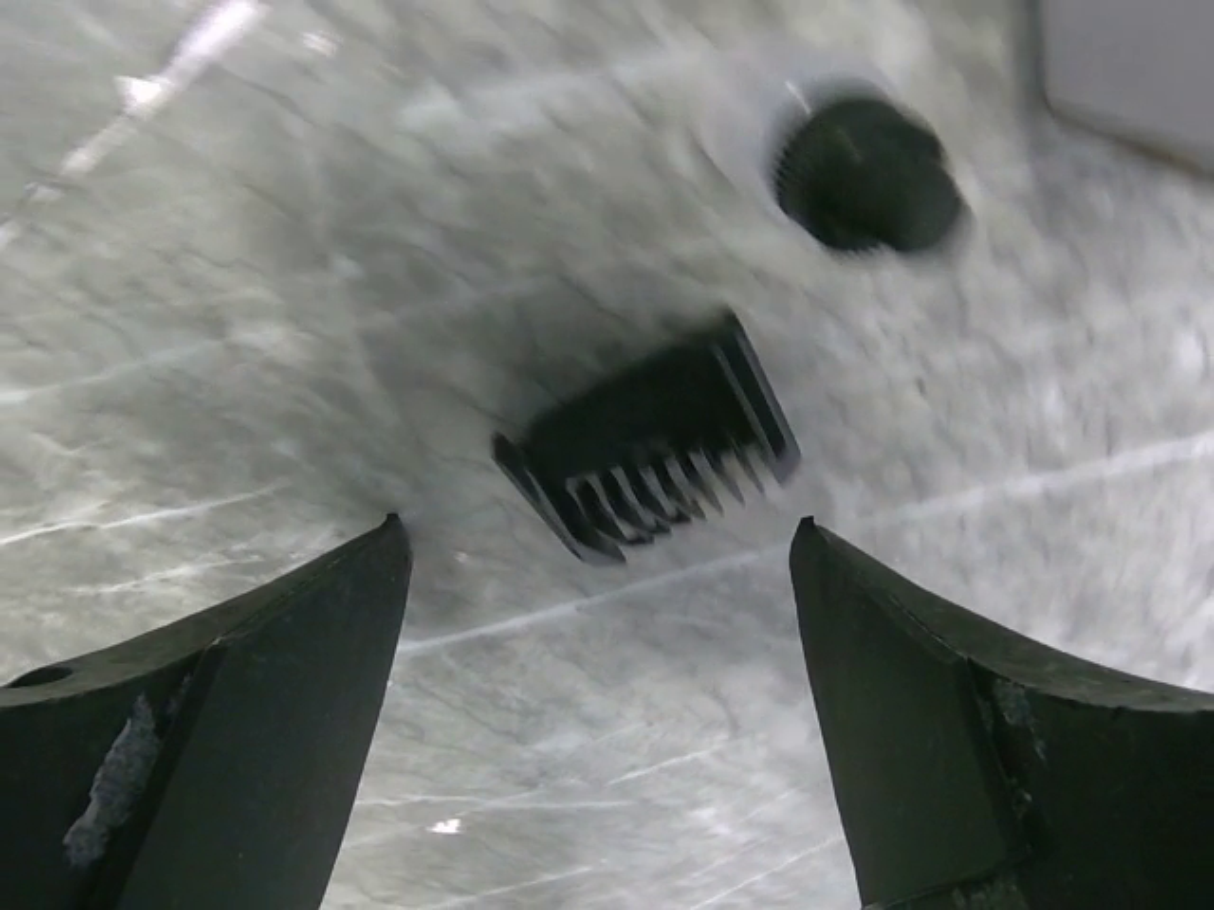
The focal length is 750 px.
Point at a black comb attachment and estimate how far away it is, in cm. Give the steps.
Pixel: (685, 431)
Opposite edges: (539, 511), (770, 392)
Size in the image = sqrt((770 - 539)**2 + (511 - 392)**2) = 260 px
True size ~ 5.0 cm
Depth = focal length * true size / size in the image = 750 * 5.0 / 260 = 14.4 cm
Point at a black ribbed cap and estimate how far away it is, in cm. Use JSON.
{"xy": [862, 171], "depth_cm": 7.5}
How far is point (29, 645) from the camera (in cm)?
15.3
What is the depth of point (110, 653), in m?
0.09
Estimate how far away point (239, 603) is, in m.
0.10
